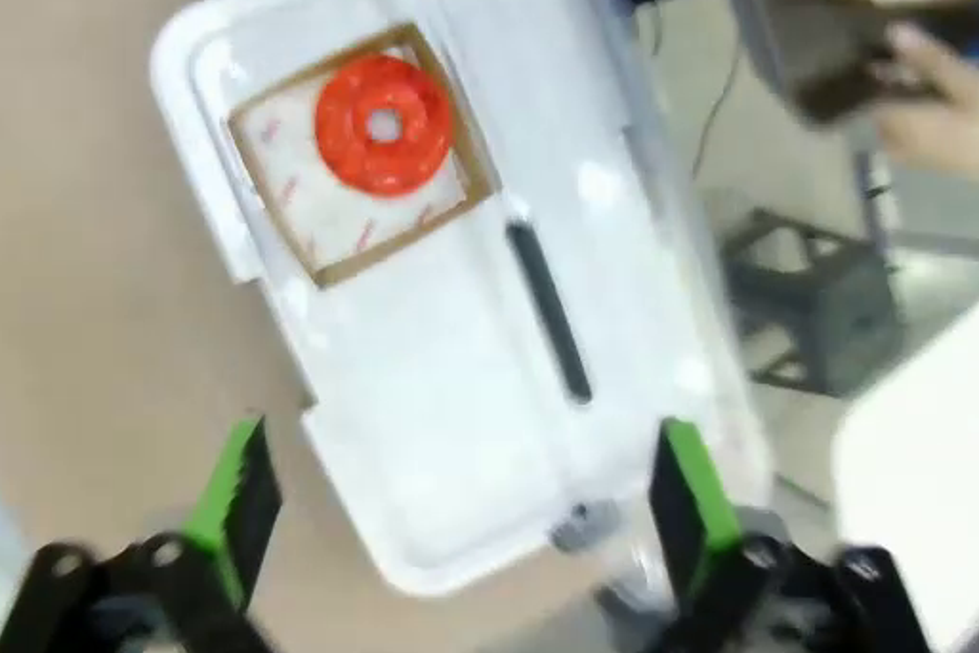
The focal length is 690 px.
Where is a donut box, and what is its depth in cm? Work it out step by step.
Pixel: (336, 226)
Edge pixels: (266, 206), (462, 99)
Apparent size = sqrt((462 - 266)^2 + (206 - 99)^2) = 223 px
Actual size ≈ 14.5 cm
Distance from the camera = focal length * actual size / apparent size = 690 * 14.5 / 223 = 44.9 cm
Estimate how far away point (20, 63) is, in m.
0.402
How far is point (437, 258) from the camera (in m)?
0.482
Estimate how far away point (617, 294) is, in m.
0.519
